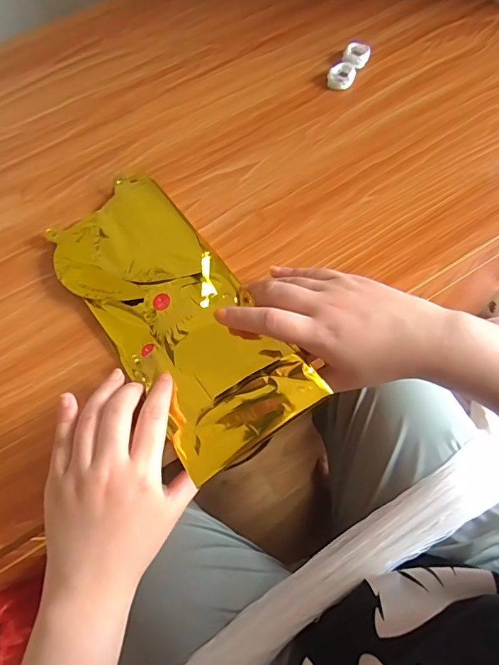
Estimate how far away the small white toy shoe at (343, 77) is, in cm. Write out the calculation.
Opposite edges: (326, 75), (356, 75)
Actual span across the view ~ 3.2 cm
Span in the image = 356 - 326 = 30 px
Focal length ~ 430 px
Depth = focal length * actual span / span in the image = 430 * 3.2 / 30 = 45.9 cm
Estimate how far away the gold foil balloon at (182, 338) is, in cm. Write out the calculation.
Opposite edges: (92, 213), (265, 441)
Actual span across the view ~ 24.6 cm
Span in the image = sqrt((265 - 92)**2 + (441 - 213)**2) = 286 px
Depth = focal length * actual span / span in the image = 430 * 24.6 / 286 = 37.0 cm
